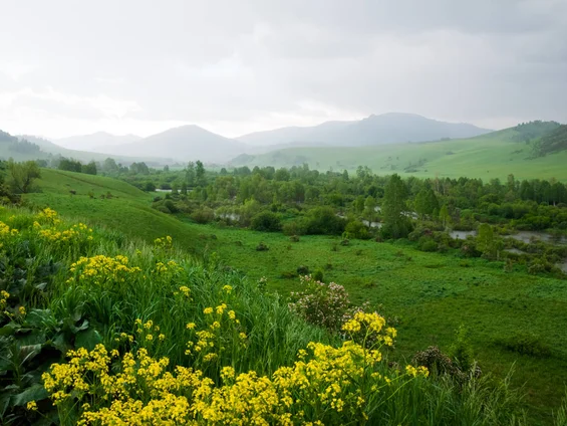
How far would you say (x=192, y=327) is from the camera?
547 centimetres

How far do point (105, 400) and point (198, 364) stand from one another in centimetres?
124

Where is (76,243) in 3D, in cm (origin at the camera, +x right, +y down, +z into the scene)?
(-550, 82, 977)

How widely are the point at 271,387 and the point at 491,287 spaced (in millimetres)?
43557

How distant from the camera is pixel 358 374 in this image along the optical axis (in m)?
4.31

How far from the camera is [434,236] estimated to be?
227ft

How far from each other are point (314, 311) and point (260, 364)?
14.2m

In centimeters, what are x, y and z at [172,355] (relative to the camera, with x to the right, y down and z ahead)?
(-172, 219, 566)

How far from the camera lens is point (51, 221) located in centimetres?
1176

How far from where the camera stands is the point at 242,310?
7.24 metres

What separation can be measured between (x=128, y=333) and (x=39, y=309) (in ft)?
4.77

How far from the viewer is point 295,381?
4049 millimetres

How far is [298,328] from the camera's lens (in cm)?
712

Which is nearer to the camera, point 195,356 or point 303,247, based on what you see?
point 195,356

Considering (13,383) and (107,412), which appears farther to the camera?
(13,383)

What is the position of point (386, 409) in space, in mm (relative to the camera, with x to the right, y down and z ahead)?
(1332, 2530, 4723)

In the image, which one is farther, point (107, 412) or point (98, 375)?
point (98, 375)

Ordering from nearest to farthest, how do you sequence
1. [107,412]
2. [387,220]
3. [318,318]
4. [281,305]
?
[107,412] < [281,305] < [318,318] < [387,220]

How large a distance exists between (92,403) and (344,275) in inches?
1588

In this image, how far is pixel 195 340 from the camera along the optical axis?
19.7ft

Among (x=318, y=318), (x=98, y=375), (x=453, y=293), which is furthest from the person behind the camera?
(x=453, y=293)

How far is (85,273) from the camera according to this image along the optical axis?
6.79 m

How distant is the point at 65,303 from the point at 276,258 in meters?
46.2
